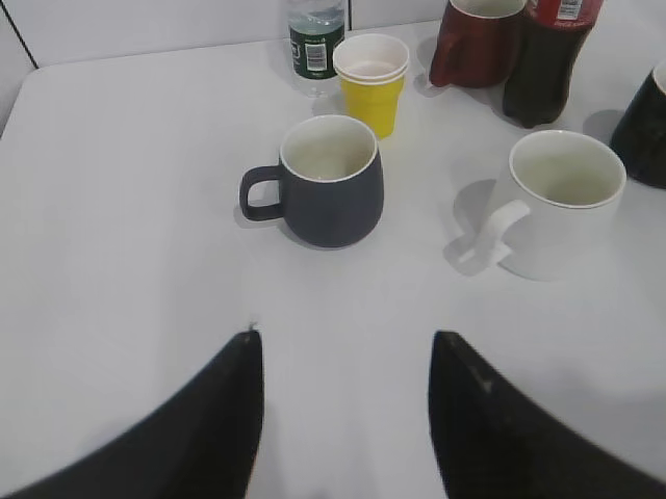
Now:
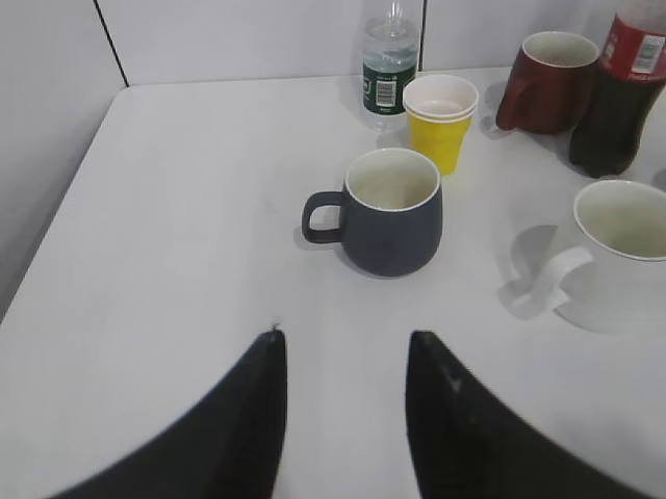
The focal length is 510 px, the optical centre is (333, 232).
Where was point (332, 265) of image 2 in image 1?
[276, 241]
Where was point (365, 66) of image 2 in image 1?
[292, 29]
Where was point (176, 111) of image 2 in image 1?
[93, 91]
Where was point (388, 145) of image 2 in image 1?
[323, 111]
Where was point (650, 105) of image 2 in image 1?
[577, 51]
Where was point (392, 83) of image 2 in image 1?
[322, 46]
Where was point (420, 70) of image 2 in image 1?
[350, 29]
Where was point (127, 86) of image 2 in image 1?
[36, 68]
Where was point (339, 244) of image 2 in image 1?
[282, 220]
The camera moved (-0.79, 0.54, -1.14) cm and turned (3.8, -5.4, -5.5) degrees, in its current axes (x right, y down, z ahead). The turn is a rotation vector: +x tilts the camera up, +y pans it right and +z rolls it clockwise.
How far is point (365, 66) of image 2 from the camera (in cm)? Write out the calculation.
Same point in image 1: (292, 29)
Lens distortion: small
Without the rotation = (292, 29) rotated by (-3.8, 5.4, 5.5) degrees = (358, 67)
Parallax in x = 358 - 365 = -7 px, too small to triangulate
Depth by eye ≈ 55.2 cm
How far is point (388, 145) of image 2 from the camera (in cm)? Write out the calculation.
Same point in image 1: (323, 111)
Lens distortion: small
Without the rotation = (323, 111) rotated by (-3.8, 5.4, 5.5) degrees = (381, 148)
Parallax in x = 381 - 388 = -7 px, too small to triangulate
Depth by eye ≈ 57.8 cm
